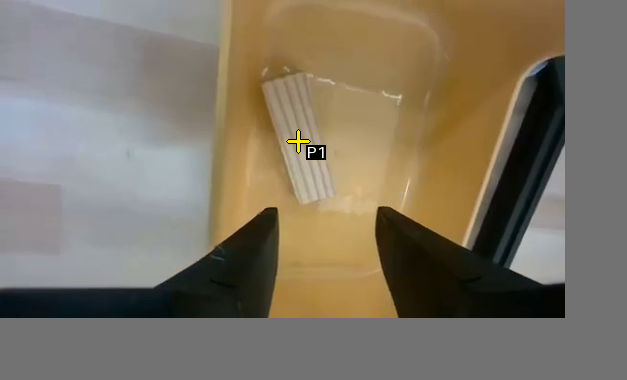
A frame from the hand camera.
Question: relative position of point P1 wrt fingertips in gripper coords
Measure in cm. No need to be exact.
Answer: left 1, up 1, forward 7

